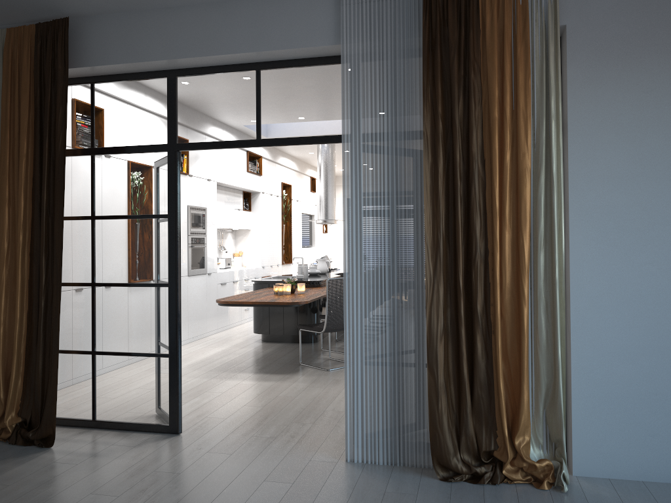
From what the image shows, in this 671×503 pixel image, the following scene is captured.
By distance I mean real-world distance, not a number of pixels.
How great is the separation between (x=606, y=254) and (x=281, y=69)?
97.3 inches

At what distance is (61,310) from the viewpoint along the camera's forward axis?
14.8 ft

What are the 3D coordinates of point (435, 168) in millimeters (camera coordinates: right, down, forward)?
(604, -409, 3509)

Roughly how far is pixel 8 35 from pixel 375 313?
3432mm

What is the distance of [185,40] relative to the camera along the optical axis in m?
4.06

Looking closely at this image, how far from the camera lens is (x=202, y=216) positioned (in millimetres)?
8685

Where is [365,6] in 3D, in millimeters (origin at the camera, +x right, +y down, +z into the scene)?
(196, -1480, 3744)

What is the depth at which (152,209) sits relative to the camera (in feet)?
14.3

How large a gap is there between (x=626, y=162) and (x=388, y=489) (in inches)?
92.2

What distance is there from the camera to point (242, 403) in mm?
5109

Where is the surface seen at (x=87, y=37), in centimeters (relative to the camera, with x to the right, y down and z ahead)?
(-181, -145, 424)

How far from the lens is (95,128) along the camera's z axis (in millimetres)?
4469

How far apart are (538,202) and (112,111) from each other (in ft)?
10.4

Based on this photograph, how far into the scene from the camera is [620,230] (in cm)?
342

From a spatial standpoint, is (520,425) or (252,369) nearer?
(520,425)

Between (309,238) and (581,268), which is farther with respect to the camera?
(309,238)

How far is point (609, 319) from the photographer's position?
343cm

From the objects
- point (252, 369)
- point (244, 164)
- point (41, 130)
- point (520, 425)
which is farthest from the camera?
point (244, 164)

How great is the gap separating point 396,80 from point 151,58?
1.77 m

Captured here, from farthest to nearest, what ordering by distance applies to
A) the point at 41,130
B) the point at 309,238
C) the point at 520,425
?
1. the point at 309,238
2. the point at 41,130
3. the point at 520,425

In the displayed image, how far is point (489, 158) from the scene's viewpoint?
3521 mm

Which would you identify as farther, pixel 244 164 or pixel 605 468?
pixel 244 164

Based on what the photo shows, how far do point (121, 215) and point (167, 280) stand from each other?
24.3 inches
